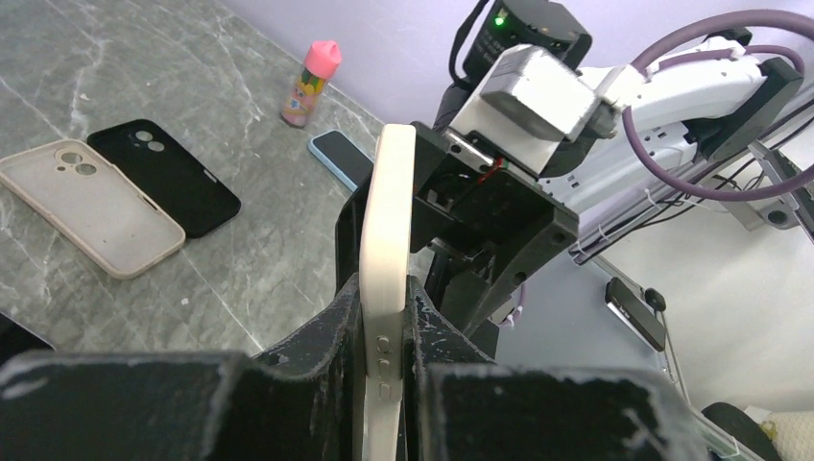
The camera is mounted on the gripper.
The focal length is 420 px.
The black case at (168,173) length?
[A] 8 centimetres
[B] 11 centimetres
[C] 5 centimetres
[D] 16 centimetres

[D] 16 centimetres

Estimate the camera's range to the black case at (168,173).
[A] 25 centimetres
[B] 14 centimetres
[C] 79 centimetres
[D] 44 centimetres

[D] 44 centimetres

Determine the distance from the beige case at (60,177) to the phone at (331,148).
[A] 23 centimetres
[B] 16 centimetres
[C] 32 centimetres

[C] 32 centimetres

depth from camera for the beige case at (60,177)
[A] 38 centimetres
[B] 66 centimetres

[A] 38 centimetres

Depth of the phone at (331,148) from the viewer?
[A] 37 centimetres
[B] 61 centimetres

[B] 61 centimetres

